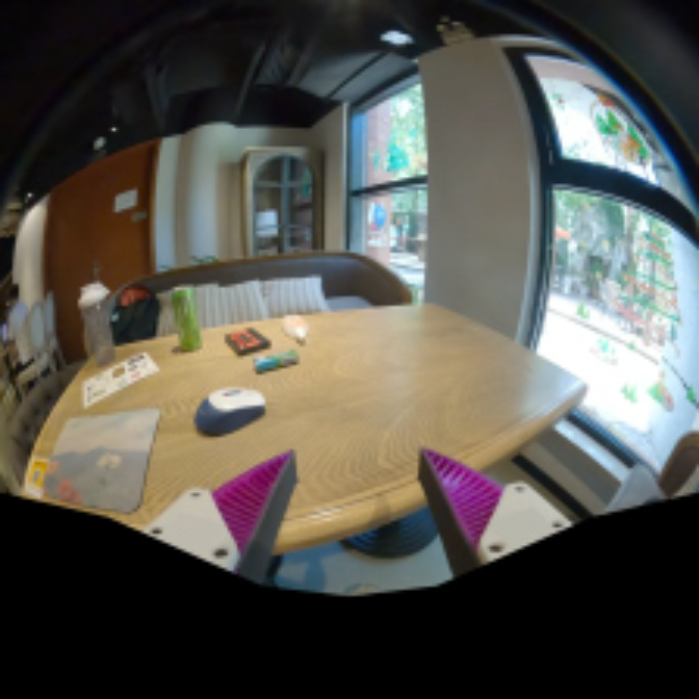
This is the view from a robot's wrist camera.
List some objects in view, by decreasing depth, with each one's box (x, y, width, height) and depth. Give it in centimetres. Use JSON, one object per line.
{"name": "brown leather sofa", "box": [125, 253, 287, 53], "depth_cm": 171.4}
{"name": "striped cushion", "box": [262, 275, 69, 43], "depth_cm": 145.2}
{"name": "striped cushion", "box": [222, 281, 49, 44], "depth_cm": 134.0}
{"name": "striped cushion", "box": [193, 284, 32, 44], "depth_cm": 132.6}
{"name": "striped cushion", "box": [156, 290, 22, 47], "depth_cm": 123.7}
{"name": "black backpack", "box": [112, 287, 47, 59], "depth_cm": 116.9}
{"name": "white and orange small object", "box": [281, 315, 28, 28], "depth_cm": 66.2}
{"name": "black and red box", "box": [225, 328, 46, 28], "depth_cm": 59.1}
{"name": "green can", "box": [172, 287, 31, 66], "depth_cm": 52.3}
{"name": "white and blue computer mouse", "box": [193, 387, 72, 50], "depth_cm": 34.2}

